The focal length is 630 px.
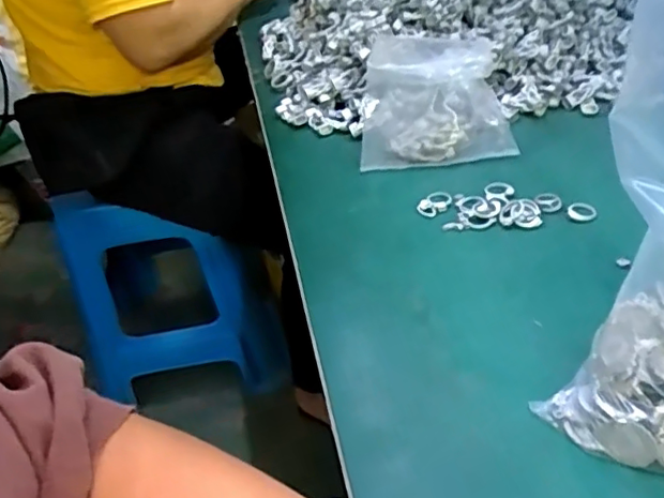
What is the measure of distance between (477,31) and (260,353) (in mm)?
776

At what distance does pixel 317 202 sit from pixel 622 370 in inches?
12.14

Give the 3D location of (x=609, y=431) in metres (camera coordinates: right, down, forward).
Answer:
(0.147, 0.096, 0.329)

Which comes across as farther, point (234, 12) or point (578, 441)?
point (234, 12)

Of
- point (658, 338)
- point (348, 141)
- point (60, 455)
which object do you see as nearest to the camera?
point (60, 455)

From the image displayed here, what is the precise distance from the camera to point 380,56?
1.930 ft

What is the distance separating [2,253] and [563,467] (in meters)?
1.811

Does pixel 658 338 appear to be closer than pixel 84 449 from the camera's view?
No

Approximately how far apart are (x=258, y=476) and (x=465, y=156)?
15.22 inches

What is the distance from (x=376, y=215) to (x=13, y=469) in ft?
1.163

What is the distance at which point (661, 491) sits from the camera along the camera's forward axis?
32.1cm

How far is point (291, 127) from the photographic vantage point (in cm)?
68.1

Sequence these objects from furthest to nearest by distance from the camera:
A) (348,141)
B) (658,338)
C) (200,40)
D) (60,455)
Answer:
(200,40) > (348,141) > (658,338) > (60,455)

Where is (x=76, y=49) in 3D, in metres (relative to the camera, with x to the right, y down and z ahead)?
(-0.369, -0.288, 0.911)

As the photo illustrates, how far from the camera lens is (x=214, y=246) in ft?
3.556

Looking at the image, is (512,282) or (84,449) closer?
(84,449)

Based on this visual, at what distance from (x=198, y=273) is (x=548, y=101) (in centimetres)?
113.6

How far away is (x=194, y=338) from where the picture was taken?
1230 mm

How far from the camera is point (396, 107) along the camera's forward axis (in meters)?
0.629

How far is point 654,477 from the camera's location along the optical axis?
0.326 m

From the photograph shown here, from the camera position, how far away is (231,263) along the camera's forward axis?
3.645 feet

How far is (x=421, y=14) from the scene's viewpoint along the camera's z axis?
67.3cm

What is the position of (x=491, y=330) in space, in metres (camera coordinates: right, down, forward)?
(0.107, 0.055, 0.422)
